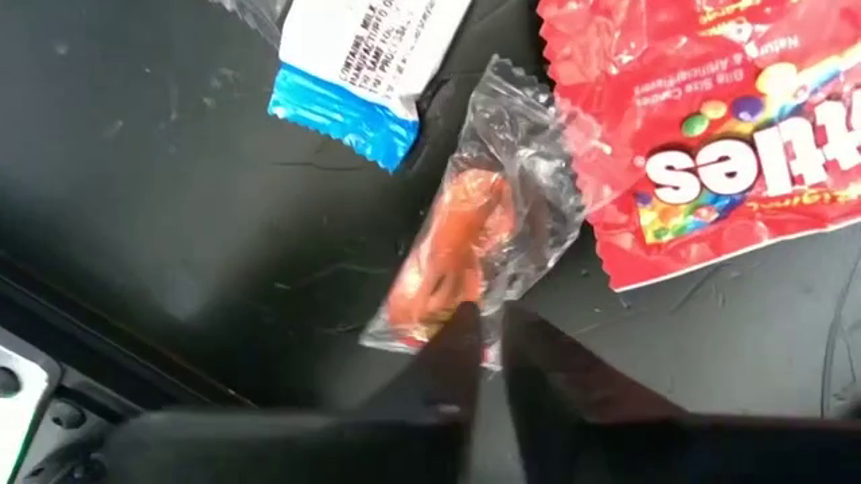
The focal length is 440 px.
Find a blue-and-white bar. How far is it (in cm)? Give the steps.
Location: (358, 61)
Endpoints: (283, 26), (426, 84)
Size in pixels = √((426 − 283)² + (84 − 26)²) = 154 px
Actual size ≈ 3.0 cm
Distance = focal length × actual size ÷ size in pixels = 440 × 3.0 ÷ 154 = 8.6 cm
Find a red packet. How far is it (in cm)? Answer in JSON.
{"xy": [712, 135], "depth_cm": 8.1}
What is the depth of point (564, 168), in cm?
9.1
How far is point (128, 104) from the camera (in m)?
0.104
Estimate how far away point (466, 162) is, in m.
0.095
